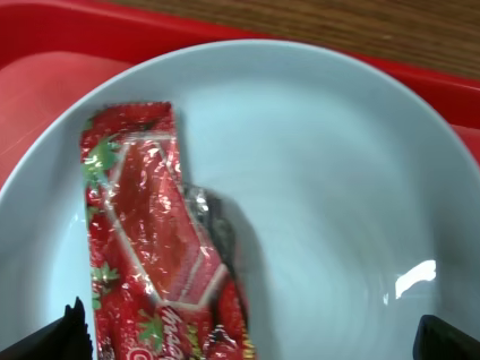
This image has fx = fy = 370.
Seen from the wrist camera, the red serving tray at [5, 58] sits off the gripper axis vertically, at 6.3 centimetres up.
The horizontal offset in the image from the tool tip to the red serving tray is 8.4 centimetres to the left.
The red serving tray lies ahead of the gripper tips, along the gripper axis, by 6.3 centimetres.
